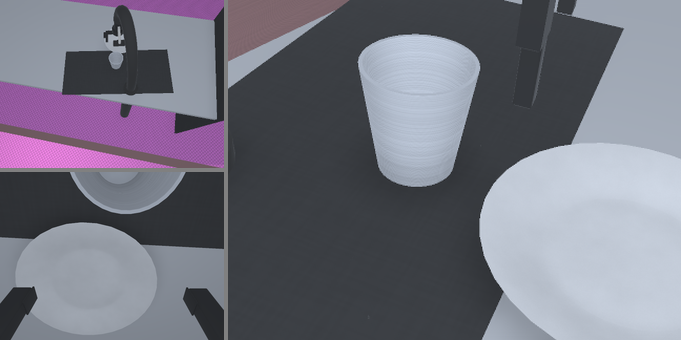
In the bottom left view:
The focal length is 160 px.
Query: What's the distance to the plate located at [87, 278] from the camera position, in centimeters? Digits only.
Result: 26.6
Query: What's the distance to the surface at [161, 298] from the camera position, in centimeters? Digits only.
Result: 30.0
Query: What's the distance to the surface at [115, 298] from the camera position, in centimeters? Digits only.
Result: 29.0
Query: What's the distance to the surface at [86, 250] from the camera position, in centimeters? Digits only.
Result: 24.2
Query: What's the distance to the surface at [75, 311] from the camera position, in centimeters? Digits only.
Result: 29.6
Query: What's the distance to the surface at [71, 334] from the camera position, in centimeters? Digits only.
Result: 33.7
